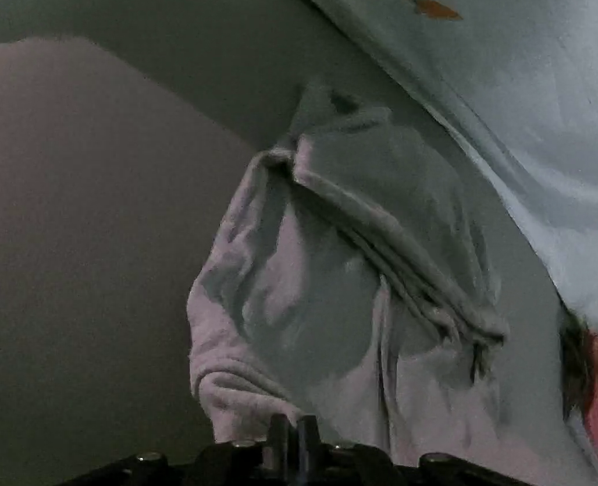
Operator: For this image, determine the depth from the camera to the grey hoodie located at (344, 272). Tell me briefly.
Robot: Approximately 345 mm.
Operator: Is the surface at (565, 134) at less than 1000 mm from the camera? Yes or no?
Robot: Yes.
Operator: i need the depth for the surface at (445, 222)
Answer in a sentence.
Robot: It's roughly 418 mm from the lens.
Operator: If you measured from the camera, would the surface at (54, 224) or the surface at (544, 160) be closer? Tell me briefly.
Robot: The surface at (54, 224), it seems.
